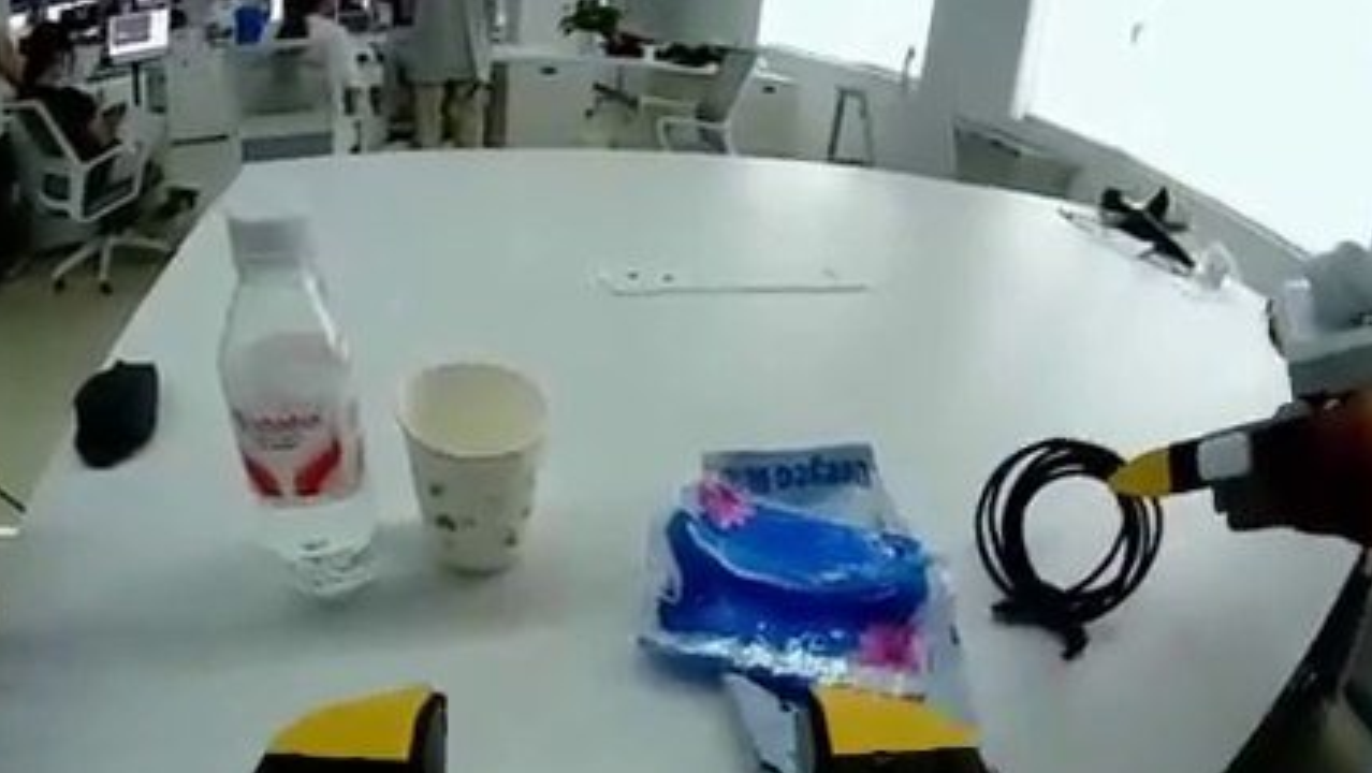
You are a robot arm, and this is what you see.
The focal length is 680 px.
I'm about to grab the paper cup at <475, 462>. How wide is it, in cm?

5.2 cm

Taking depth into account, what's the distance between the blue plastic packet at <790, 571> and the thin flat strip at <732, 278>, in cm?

41.6 cm

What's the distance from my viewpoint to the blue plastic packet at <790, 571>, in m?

0.306 m

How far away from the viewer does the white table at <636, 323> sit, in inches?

22.1 in

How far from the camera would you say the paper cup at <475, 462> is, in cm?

26.5 cm

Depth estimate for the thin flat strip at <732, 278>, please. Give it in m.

0.669 m

